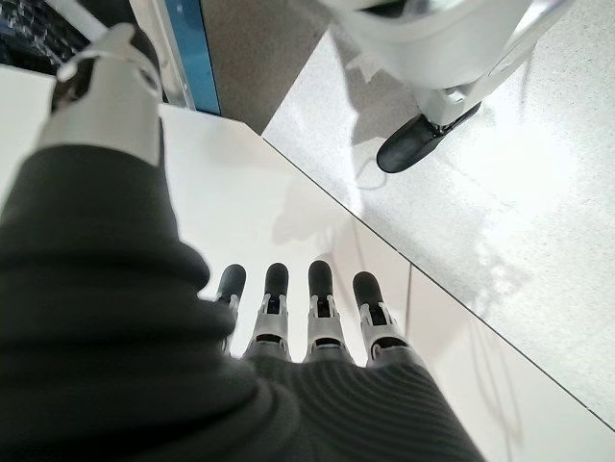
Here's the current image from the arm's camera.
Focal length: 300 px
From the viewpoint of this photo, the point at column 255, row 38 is 62.2 cm away.
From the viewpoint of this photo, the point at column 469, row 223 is 52.8 cm away.
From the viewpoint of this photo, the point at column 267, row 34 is 61.2 cm away.
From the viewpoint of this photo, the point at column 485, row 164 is 50.5 cm away.
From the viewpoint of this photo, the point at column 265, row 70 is 62.2 cm away.
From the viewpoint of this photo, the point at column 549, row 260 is 49.6 cm away.
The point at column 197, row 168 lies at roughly 31.0 cm from the camera.
